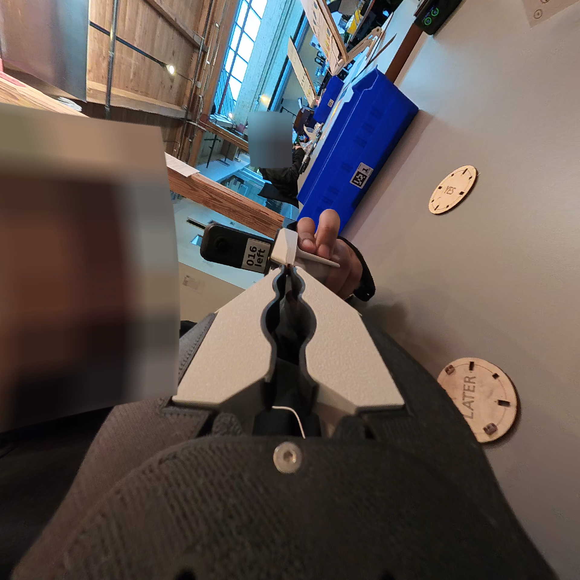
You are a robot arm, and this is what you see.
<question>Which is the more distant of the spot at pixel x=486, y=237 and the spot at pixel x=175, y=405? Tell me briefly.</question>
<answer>Probably the spot at pixel x=486, y=237.</answer>
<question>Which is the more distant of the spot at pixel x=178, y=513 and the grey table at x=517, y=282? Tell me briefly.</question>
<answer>Probably the grey table at x=517, y=282.</answer>
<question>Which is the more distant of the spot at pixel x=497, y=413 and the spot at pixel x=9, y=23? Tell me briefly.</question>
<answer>Probably the spot at pixel x=9, y=23.</answer>
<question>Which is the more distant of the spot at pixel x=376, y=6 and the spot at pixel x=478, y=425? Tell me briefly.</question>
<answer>Probably the spot at pixel x=376, y=6.</answer>
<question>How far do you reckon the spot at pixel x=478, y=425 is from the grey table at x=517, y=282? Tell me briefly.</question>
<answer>Looks like 98 mm.</answer>
